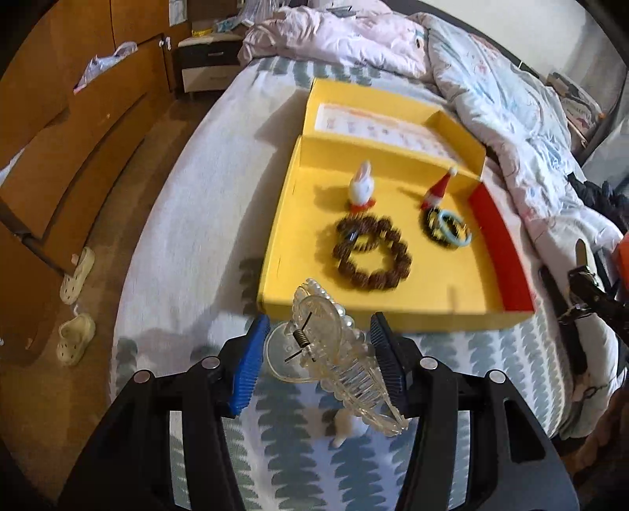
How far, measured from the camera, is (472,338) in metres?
0.245

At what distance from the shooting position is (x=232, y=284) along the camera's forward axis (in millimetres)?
249

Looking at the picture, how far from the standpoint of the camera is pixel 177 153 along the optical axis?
36.77 inches

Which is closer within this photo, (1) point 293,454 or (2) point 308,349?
(2) point 308,349

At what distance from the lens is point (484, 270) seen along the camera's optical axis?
0.296 metres

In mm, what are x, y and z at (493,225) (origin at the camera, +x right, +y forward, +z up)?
(284, 313, 50)

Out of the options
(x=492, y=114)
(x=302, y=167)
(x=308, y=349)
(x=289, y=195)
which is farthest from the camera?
(x=492, y=114)

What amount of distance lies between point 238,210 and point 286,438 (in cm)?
26.7

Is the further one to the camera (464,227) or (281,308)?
(464,227)

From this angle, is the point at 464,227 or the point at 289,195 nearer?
the point at 289,195

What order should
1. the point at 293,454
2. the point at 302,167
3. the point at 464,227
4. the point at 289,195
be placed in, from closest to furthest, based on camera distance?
the point at 293,454, the point at 289,195, the point at 464,227, the point at 302,167

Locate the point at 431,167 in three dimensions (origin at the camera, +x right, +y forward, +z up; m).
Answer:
(0.188, 0.343, 0.145)

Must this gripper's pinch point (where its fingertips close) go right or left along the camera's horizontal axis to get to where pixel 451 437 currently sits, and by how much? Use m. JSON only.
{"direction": "right", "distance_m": 0.034}

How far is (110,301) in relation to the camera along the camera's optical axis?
59.4 centimetres

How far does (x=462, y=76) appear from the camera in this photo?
2.014 ft

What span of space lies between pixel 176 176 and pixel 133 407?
0.381 meters

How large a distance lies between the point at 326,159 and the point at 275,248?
0.195 m

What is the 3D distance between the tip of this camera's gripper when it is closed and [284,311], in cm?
8.3

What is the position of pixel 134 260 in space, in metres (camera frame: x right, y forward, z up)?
(-0.249, 0.267, -0.006)

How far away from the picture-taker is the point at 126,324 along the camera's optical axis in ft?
0.733

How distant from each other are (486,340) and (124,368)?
0.446 meters

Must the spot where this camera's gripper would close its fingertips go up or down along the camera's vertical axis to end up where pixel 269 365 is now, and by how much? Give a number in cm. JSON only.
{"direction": "down", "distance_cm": 6.9}

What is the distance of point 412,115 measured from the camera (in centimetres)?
49.0

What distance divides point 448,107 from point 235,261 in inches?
32.02

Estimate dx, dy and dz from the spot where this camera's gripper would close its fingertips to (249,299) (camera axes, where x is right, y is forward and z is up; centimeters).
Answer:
(-6.9, 11.5, -1.0)

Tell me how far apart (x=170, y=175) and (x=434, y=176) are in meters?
0.449

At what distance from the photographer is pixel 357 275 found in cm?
24.9
